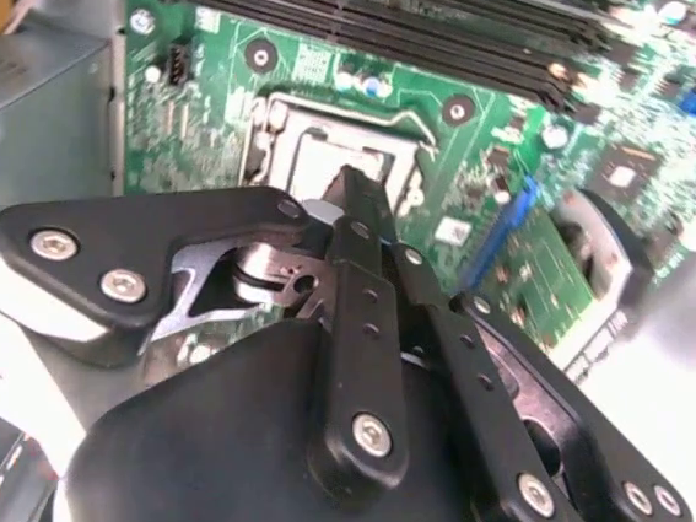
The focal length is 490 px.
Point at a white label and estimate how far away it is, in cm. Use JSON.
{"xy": [452, 231], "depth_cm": 21.3}
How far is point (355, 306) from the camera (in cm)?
8.9
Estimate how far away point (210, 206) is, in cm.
10.1
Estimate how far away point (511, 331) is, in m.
0.12
